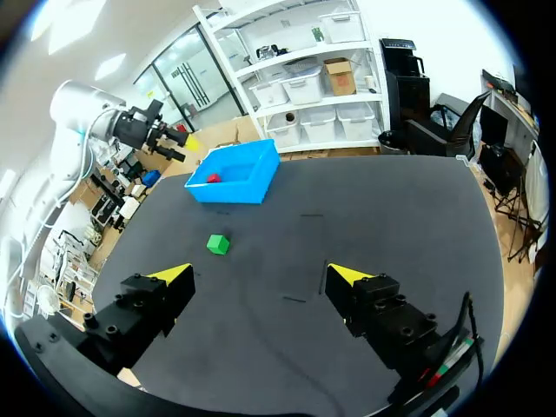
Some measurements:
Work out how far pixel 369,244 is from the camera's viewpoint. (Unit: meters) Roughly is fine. around 0.26 meters
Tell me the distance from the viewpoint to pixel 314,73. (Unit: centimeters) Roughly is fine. around 102 centimeters
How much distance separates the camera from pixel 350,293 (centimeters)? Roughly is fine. around 8 centimeters
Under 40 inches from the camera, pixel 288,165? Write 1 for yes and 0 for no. 1
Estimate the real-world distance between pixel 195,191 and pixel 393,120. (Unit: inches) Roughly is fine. around 59 inches
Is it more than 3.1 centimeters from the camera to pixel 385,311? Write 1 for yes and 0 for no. 1
